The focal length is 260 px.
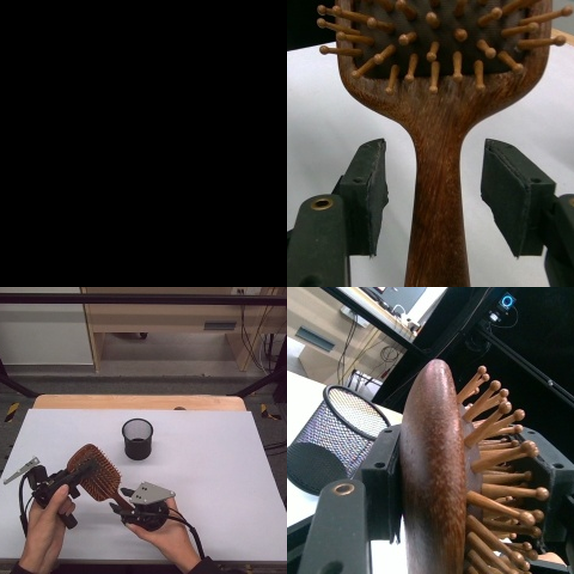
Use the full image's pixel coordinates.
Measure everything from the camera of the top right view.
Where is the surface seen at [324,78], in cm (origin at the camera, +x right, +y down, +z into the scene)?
(-13.6, -8.3, 32.3)

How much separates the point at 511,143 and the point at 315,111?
20.4 centimetres

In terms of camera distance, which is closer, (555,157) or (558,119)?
(555,157)

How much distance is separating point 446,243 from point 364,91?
63mm

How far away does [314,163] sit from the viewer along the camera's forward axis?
0.218 metres

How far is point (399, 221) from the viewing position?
0.184 m

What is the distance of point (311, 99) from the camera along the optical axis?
0.287m

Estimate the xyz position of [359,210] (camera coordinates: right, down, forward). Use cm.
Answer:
(-2.0, 1.9, 7.1)

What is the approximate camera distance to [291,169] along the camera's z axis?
0.212 metres

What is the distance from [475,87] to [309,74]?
0.297 meters

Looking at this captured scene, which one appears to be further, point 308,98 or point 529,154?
point 308,98

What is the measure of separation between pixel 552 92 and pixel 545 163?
0.410 ft

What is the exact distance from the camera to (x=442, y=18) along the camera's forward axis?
94mm

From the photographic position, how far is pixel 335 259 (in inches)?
1.94

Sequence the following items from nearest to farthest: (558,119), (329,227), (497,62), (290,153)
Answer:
1. (329,227)
2. (497,62)
3. (290,153)
4. (558,119)

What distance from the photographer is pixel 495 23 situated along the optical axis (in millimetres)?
78

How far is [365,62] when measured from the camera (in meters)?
0.084
